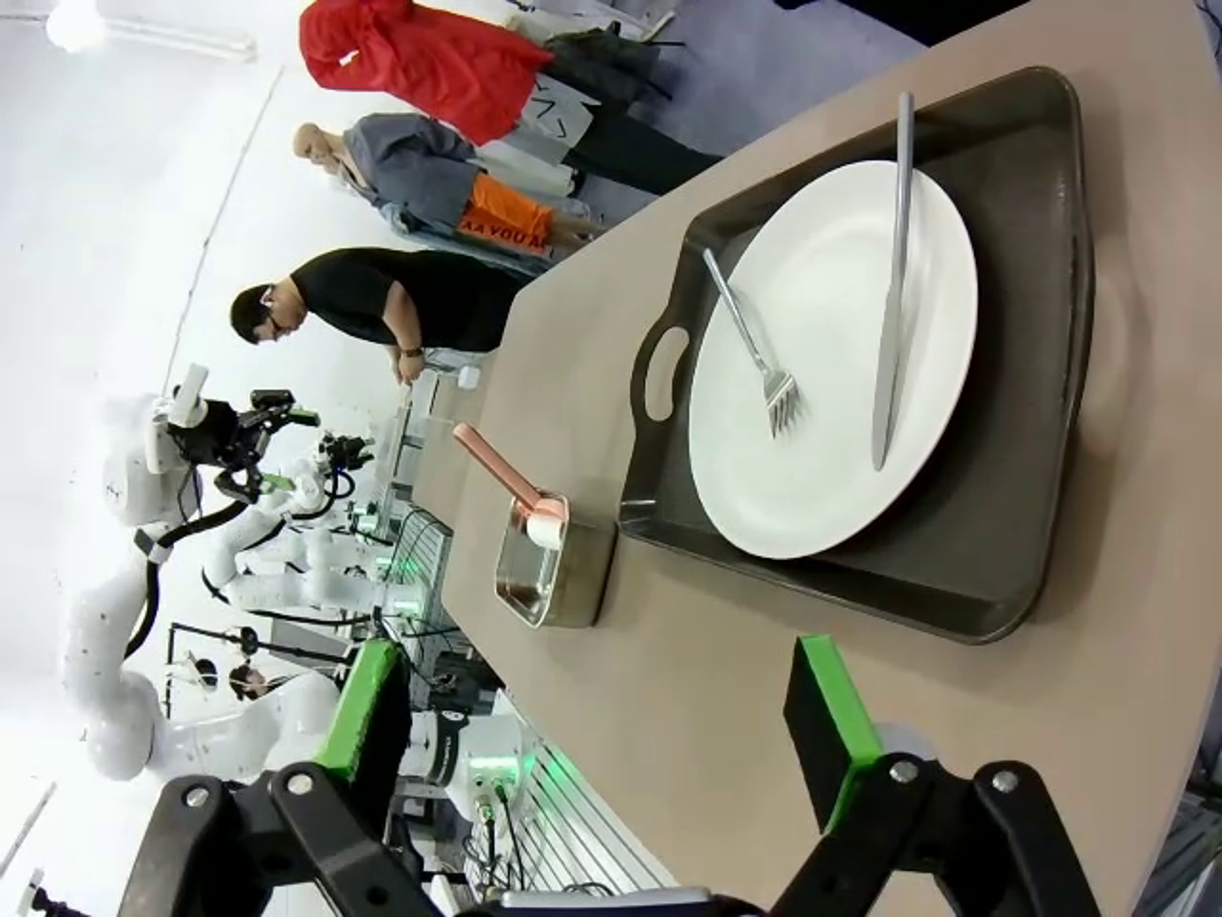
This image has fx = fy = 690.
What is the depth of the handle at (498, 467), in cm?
67.2
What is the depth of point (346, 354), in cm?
450.6
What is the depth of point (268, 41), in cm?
375.1
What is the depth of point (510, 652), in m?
0.827
